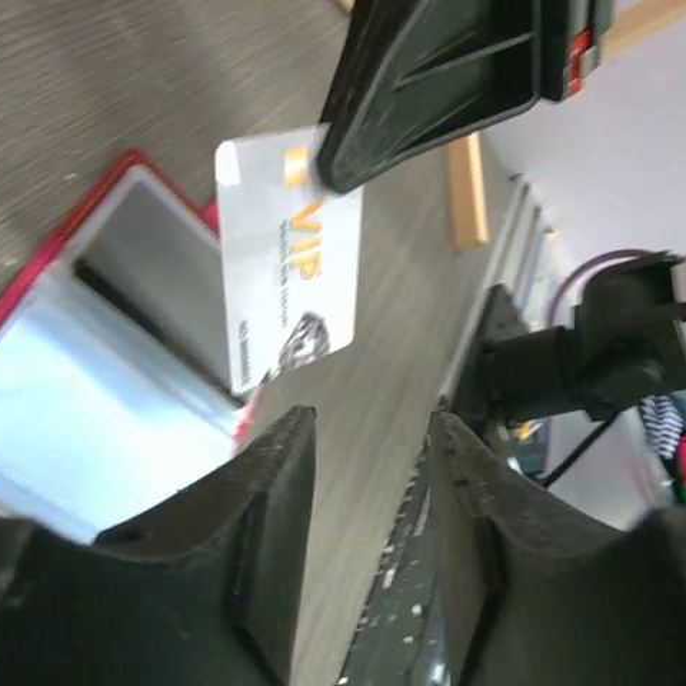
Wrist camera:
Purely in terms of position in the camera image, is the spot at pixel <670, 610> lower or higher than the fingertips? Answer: lower
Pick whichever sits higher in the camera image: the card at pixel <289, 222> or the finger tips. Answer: the card at pixel <289, 222>
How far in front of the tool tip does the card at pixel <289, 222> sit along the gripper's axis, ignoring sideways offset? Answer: approx. 67 millimeters
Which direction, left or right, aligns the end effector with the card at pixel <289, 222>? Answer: left
